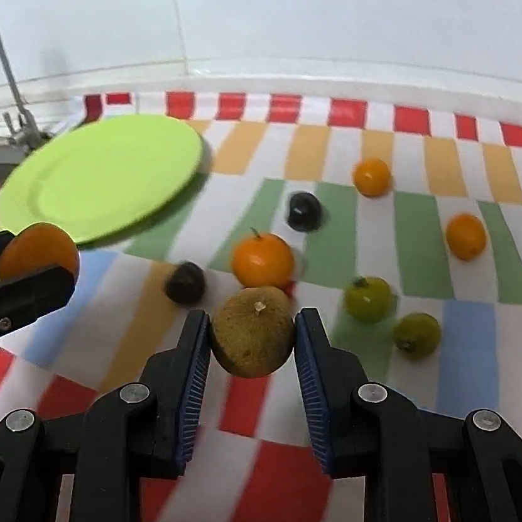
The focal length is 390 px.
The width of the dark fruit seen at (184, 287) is 25 mm.
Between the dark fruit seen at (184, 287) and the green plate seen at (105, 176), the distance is 190 mm.
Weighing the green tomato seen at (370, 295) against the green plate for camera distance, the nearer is the green tomato.
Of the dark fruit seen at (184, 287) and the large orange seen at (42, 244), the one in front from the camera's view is the large orange.
